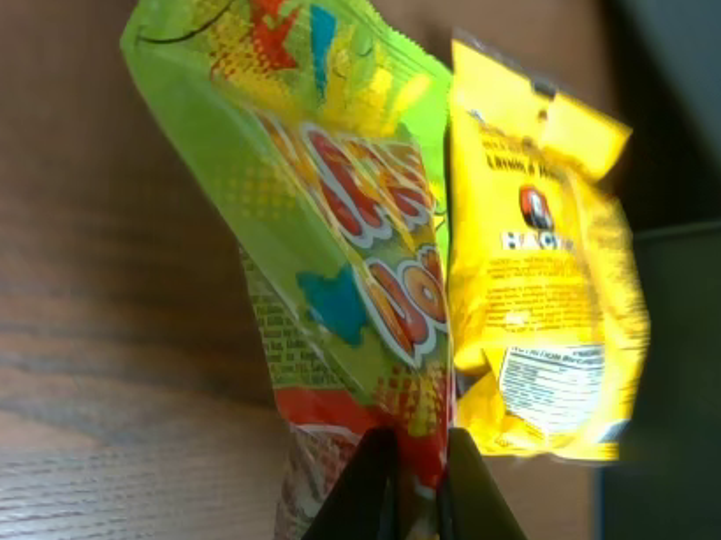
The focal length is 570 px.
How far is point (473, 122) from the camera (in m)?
0.218
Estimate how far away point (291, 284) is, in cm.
10.4
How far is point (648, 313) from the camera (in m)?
0.247
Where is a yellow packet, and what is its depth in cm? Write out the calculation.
Position in the image: (551, 324)
Edge pixels: (548, 90), (548, 451)
Size in pixels = 451 − 90 = 361 px
Real size ≈ 14.3 cm
Depth = focal length × real size ÷ size in pixels = 570 × 14.3 ÷ 361 = 22.6 cm
